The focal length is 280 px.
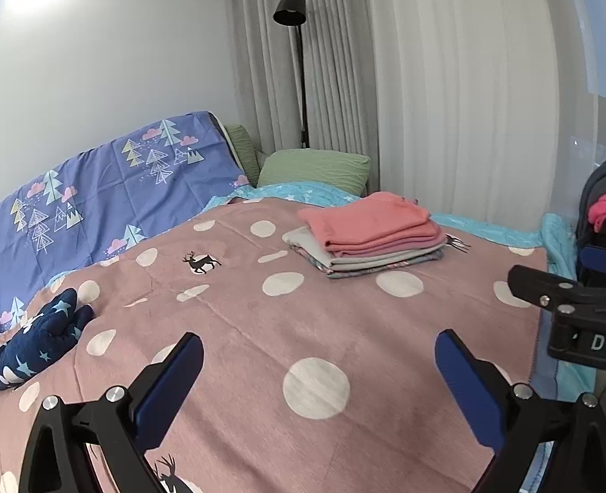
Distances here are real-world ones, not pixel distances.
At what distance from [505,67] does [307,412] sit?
3.123 feet

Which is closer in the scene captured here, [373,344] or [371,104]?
[373,344]

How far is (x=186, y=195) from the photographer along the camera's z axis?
41.66 inches

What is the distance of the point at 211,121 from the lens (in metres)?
1.19

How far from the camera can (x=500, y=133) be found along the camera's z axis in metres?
0.64

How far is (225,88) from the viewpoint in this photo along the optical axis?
4.555 feet

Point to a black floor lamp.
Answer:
[290, 6]

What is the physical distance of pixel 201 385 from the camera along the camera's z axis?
0.856 ft

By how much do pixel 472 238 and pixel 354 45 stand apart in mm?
830

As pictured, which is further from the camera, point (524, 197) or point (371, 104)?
point (371, 104)

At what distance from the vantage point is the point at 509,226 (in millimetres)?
734

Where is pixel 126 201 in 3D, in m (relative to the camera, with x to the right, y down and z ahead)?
(-0.702, -0.179, 0.939)

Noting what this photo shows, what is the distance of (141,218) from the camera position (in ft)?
3.13

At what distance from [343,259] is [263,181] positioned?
925mm

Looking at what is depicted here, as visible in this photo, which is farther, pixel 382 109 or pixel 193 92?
pixel 193 92

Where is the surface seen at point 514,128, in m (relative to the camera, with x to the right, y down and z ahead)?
(0.623, -0.363, 0.600)

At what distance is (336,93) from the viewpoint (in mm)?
1001

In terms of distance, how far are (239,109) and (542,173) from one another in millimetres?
1521
